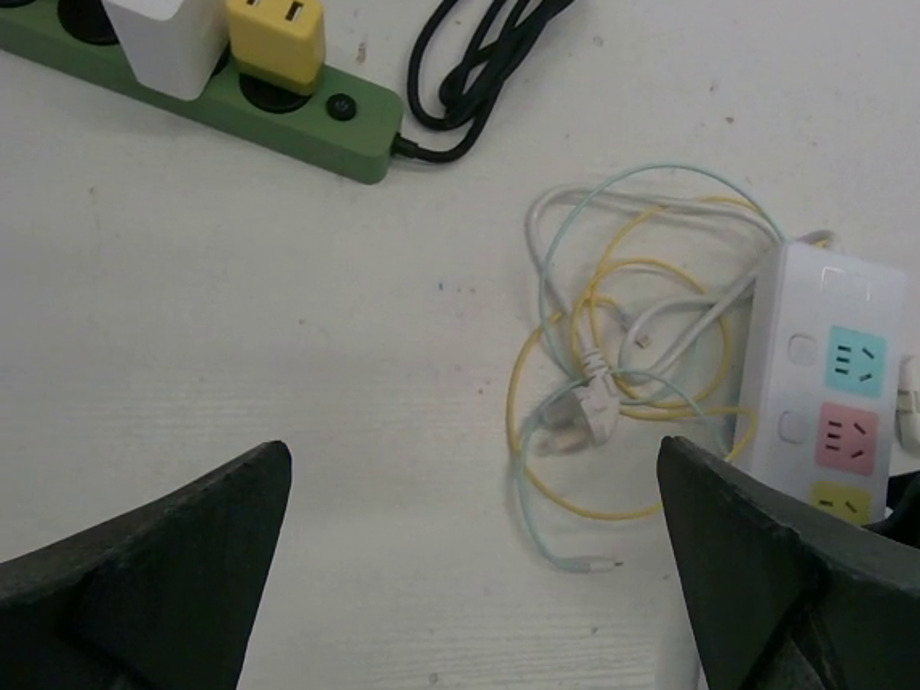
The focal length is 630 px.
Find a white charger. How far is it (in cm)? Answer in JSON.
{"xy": [163, 0], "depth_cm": 26.1}
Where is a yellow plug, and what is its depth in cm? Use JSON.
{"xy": [277, 21], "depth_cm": 28.5}
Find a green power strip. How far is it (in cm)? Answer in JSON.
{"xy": [351, 145], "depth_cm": 33.1}
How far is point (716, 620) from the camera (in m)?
0.110
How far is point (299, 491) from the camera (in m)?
0.307
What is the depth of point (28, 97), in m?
0.320
